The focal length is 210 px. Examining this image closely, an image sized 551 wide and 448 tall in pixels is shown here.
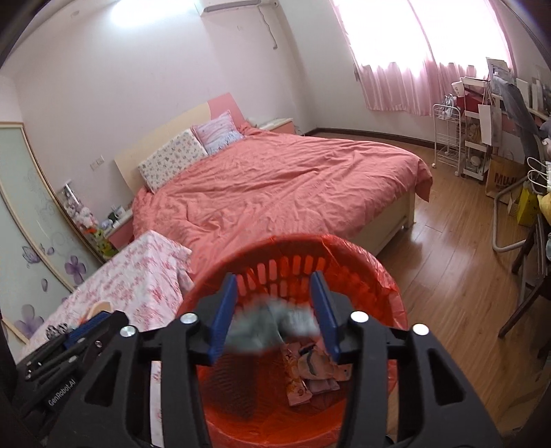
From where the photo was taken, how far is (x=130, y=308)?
0.908ft

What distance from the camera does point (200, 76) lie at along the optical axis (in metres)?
1.858

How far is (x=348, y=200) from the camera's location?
2.322ft

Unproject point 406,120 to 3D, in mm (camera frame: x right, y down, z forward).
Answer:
(1396, -1103, 1727)

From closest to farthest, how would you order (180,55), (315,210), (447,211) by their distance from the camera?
(315,210) < (447,211) < (180,55)

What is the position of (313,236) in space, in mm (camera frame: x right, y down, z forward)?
(50, 15, 274)

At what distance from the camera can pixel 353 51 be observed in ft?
5.186

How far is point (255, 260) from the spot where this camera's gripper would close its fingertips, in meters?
0.186

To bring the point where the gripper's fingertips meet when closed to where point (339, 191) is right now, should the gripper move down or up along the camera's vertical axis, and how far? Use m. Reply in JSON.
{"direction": "up", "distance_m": 0.162}

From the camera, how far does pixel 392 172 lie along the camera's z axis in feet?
2.533

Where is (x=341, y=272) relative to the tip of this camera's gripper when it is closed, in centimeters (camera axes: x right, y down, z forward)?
(8.6, 2.5, 13.5)

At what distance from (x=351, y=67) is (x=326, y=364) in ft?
8.689

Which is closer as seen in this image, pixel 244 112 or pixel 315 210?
pixel 315 210

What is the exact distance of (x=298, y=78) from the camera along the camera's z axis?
2.469 m

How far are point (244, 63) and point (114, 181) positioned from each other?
6.717 ft

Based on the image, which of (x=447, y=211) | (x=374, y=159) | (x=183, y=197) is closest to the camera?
(x=374, y=159)

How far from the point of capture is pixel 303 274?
0.325 metres

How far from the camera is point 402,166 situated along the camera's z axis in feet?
2.606

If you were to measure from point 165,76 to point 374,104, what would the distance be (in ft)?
7.574

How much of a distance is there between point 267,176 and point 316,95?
2.135 metres

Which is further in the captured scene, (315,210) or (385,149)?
(385,149)

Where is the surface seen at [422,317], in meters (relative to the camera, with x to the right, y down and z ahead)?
(0.643, 0.405, 0.695)

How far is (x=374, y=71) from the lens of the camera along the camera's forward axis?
1.580 m

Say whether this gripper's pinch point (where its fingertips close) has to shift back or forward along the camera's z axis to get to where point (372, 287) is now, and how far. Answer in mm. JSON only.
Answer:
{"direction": "forward", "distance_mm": 81}

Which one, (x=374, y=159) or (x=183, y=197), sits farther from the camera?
(x=183, y=197)

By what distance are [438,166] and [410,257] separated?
1091mm

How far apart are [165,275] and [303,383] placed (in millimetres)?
351
